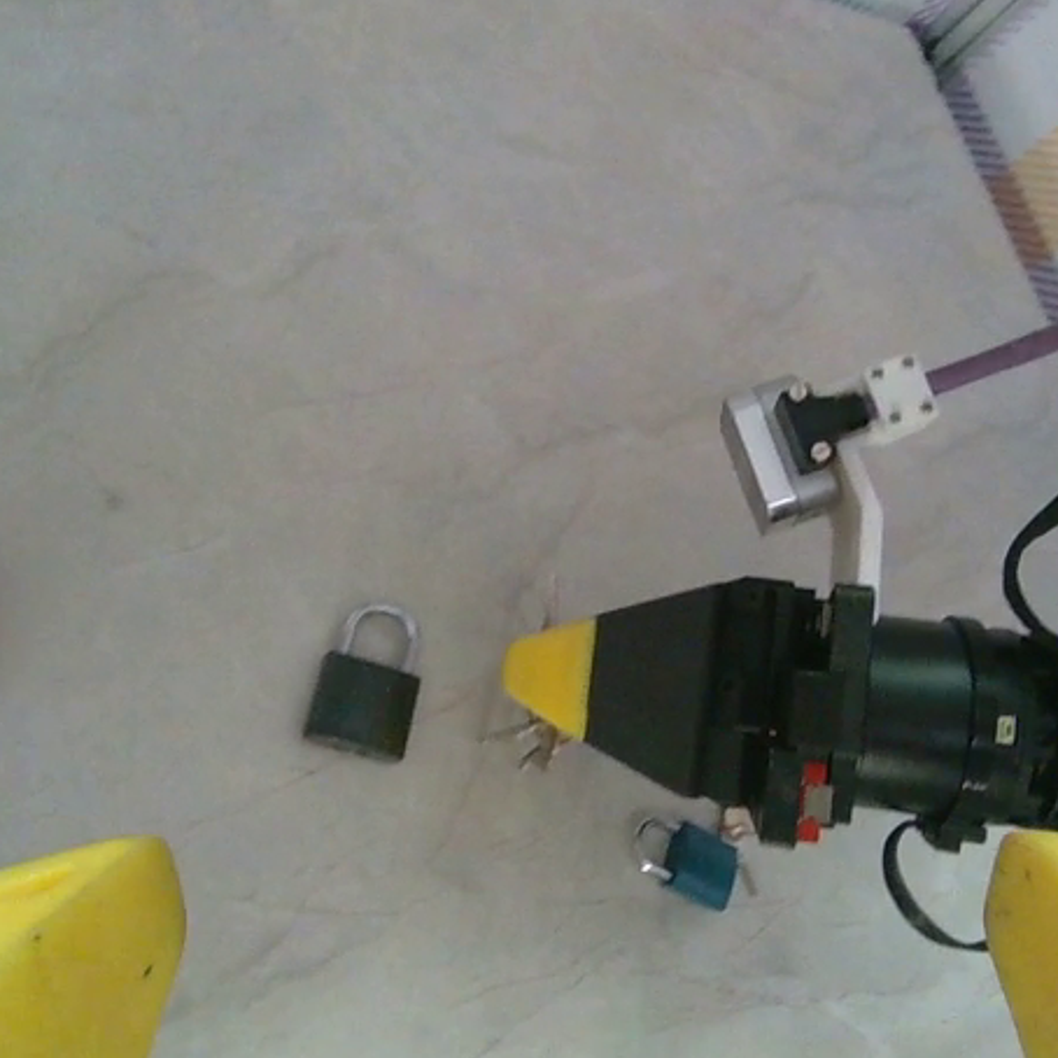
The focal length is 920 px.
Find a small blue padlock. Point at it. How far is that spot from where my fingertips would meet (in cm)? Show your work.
Where the fingertips would meet: at (584, 885), depth ≈ 9.3 cm
Small blue padlock: at (700, 863), depth ≈ 32.8 cm
Ahead = object depth − fingertip depth = 32.8 − 9.3 = 23.5 cm
Right of the fingertips ≈ 4.4 cm
Down from the fingertips ≈ 8.1 cm
Distance = √(ahead² + right² + down²) = √(23.5² + 4.4² + 8.1²) = 25.2 cm
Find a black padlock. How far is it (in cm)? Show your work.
Location: (364, 700)
Edge pixels: (322, 666), (417, 690)
Span in the image = √((417 − 322)² + (690 − 666)²) = 98 px
Physical span ≈ 3.1 cm
Depth = focal length × physical span ÷ span in the image = 920 × 3.1 ÷ 98 = 29.1 cm
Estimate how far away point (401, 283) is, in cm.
37.0
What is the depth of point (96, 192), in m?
0.317
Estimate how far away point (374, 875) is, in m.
0.281
